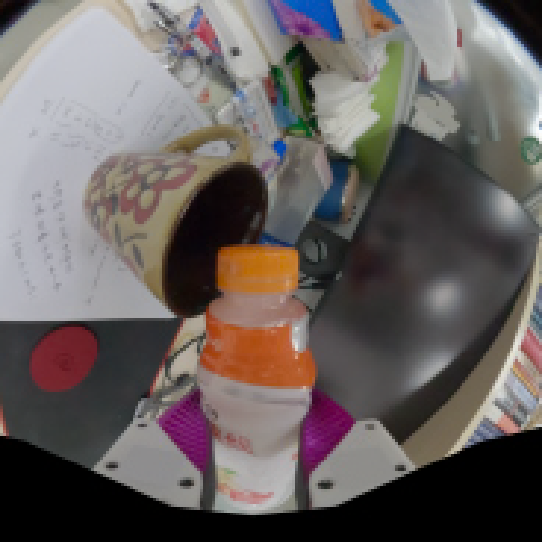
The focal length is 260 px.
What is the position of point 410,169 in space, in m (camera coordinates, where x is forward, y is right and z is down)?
(0.337, 0.222, -0.161)

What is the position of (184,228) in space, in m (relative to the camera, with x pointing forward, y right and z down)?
(0.171, -0.060, -0.030)

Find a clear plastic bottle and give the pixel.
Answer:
(254, 372)

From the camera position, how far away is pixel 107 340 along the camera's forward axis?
23.0 centimetres

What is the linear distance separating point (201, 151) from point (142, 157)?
10.6 centimetres

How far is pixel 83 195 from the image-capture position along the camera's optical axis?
134 mm

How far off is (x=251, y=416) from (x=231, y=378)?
0.020 metres

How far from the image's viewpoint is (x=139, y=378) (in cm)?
32.2

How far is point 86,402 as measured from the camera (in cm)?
22.8

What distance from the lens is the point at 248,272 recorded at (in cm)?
9.6

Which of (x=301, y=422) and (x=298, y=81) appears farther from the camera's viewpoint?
(x=298, y=81)

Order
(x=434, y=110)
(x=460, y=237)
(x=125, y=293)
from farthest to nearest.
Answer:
(x=460, y=237) → (x=434, y=110) → (x=125, y=293)

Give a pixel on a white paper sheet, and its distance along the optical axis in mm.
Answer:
(72, 131), 100 mm

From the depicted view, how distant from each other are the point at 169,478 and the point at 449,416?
47.8 cm

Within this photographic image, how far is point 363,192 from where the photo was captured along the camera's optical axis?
1.798 ft

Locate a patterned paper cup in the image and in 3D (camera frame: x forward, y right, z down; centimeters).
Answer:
(169,213), at (9.2, -3.9, -2.2)

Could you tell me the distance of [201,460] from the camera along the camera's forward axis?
0.069 m

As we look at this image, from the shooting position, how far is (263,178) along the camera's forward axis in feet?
0.429

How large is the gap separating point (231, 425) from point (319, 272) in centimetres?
42.6

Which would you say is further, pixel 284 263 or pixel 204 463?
pixel 284 263

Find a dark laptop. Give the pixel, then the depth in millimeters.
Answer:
[449,263], 334 millimeters
